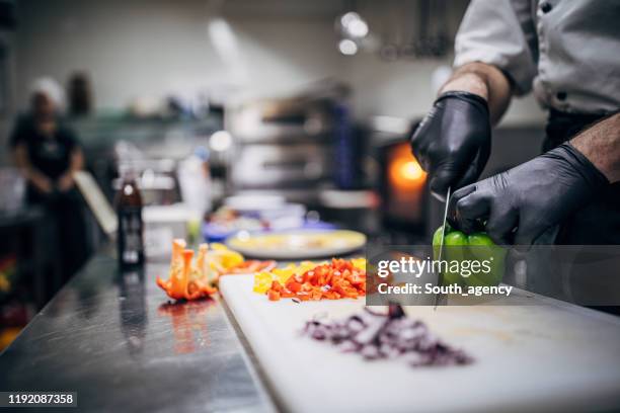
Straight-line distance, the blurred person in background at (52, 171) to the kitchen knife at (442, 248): 3210 mm.
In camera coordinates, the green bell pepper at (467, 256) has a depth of 989 mm.
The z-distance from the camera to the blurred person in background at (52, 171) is 3825 mm.
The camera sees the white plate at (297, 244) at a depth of 1479 mm.
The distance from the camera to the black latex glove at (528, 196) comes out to 959 mm.
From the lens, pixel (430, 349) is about 766 mm away.
